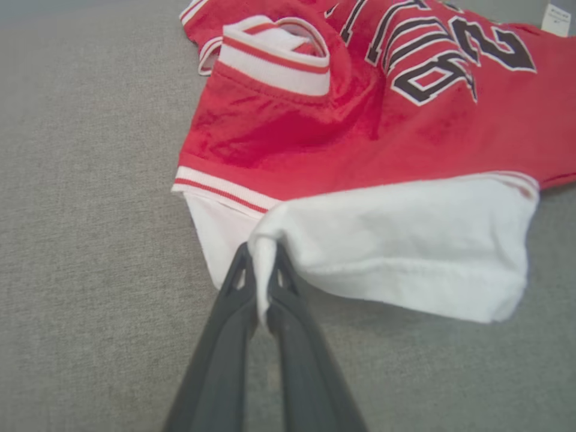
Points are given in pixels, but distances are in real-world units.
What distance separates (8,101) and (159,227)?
0.18m

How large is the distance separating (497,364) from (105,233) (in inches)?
8.34

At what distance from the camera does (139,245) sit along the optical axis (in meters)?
0.15

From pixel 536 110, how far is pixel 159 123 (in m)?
0.25

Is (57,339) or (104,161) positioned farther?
(104,161)

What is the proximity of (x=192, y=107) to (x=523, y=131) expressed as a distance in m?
0.21

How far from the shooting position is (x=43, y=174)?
0.17 metres

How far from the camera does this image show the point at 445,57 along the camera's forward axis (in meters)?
0.17

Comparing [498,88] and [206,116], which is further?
[498,88]

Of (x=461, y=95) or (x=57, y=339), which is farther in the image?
(x=461, y=95)

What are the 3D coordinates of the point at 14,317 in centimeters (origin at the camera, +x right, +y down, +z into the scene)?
(-13.5, 5.0, 13.5)

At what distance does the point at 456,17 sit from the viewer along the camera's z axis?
20.5 cm

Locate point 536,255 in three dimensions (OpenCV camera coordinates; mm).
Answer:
(141, 23, 176)

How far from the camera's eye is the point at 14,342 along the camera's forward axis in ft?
0.43

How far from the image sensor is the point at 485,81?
197 mm

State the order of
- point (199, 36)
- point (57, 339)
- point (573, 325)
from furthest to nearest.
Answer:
1. point (199, 36)
2. point (573, 325)
3. point (57, 339)

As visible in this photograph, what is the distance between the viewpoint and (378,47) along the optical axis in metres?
0.20

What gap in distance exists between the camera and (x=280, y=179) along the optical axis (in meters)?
0.17

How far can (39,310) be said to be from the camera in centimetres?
13.7

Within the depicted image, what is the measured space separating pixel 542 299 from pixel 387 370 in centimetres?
9.8

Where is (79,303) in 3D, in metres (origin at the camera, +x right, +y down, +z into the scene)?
(-0.104, 0.044, 0.140)

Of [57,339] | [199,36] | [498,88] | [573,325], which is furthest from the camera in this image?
[199,36]
